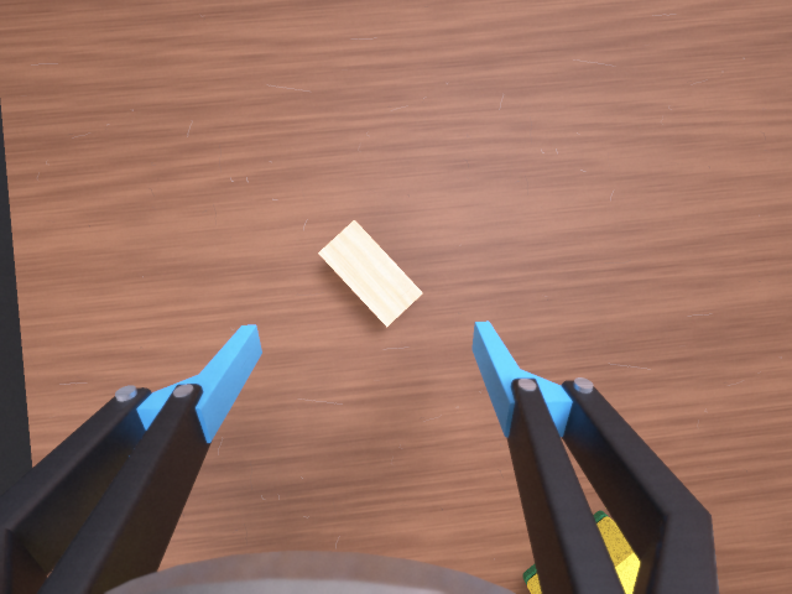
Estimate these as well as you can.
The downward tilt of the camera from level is 88°.
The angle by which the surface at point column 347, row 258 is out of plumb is 90°.
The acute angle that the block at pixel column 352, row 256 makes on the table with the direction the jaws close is 48°.
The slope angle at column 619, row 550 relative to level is 90°.
